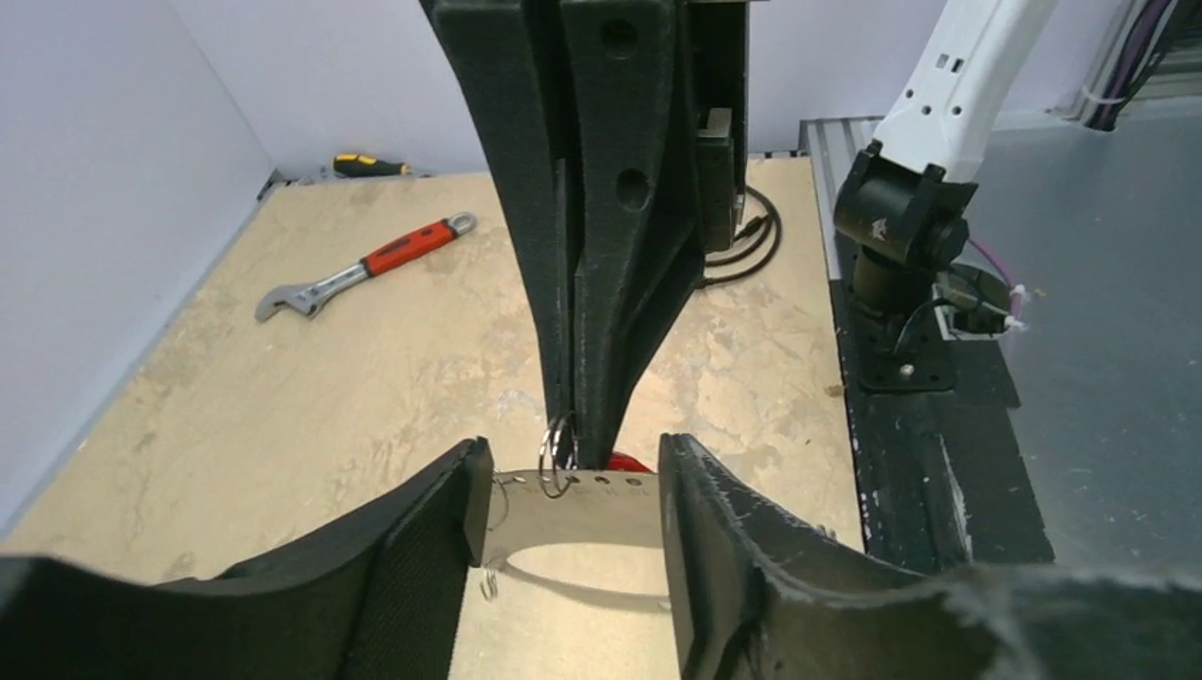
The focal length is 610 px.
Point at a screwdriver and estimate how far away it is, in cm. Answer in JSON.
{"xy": [372, 166], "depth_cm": 83.8}
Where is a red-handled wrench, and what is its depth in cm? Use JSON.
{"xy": [372, 262], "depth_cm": 67.0}
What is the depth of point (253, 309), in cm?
67.4
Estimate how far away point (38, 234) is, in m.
0.58
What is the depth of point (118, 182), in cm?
65.6
